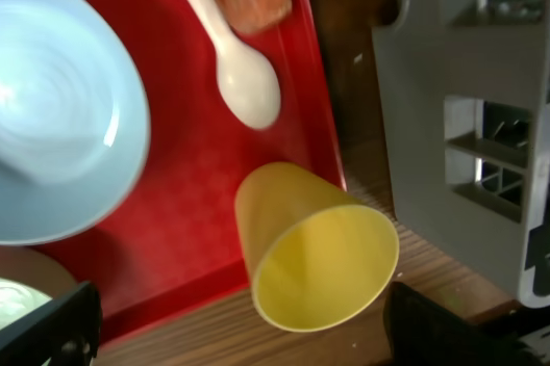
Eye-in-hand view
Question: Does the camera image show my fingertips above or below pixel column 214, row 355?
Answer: Above.

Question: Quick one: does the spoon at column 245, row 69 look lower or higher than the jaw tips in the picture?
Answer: Higher.

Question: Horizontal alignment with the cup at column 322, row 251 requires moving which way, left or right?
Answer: Right.

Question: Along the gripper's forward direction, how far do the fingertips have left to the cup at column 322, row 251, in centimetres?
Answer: Around 8.9 centimetres.

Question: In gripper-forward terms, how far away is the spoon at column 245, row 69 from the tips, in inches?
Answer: Around 4.9 inches.

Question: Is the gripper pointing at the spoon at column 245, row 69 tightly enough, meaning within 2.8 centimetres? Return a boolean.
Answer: False

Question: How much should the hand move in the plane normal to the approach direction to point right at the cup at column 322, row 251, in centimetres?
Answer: 4.6 centimetres right; 5.2 centimetres down.

